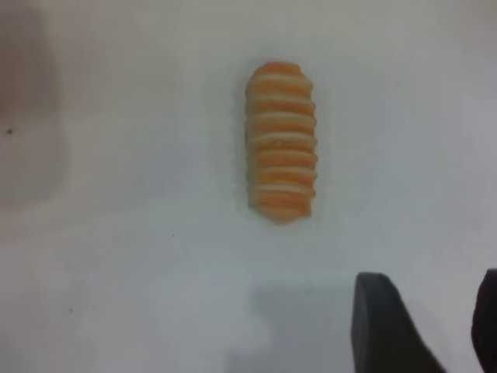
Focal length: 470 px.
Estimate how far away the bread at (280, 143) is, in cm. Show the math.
Real size ≈ 14.8 cm
Edges: (277, 62), (284, 222)
Apparent size = sqrt((284 - 277)^2 + (222 - 62)^2) = 160 px
Distance = focal length * real size / apparent size = 470 * 14.8 / 160 = 43.5 cm
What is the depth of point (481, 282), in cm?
43.0
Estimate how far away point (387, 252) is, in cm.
43.1
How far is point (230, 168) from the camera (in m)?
0.443
